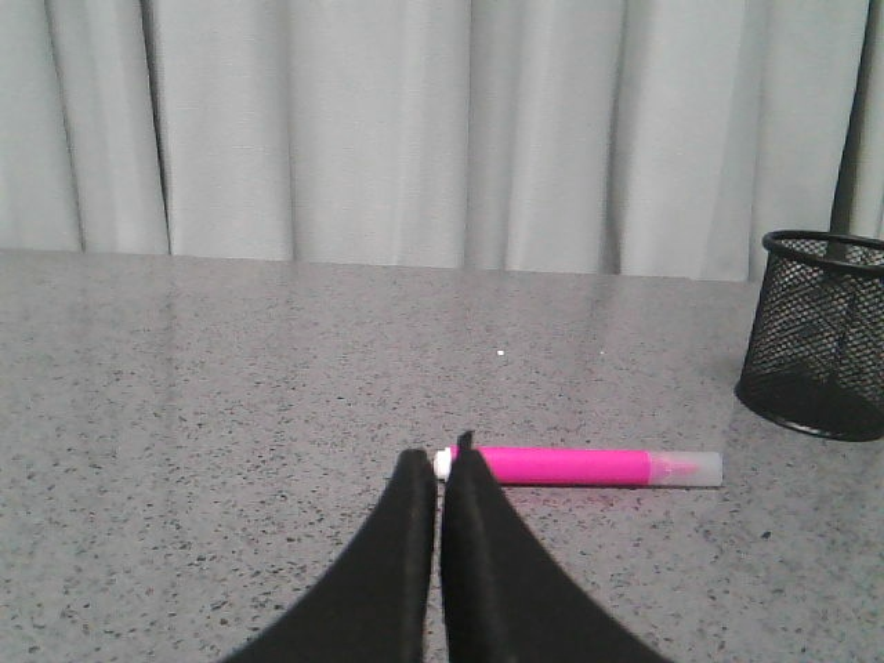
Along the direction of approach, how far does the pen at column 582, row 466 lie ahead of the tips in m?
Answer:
~0.164 m
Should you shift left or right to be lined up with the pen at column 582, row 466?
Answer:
right
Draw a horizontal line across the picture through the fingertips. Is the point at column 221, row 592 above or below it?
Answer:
below
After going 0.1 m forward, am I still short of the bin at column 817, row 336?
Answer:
yes
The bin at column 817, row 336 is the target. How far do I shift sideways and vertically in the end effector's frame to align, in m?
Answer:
right: 0.202 m / down: 0.072 m
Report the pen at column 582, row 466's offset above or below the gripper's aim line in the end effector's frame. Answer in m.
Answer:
down: 0.104 m
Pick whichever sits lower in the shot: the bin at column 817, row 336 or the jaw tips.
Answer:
the jaw tips
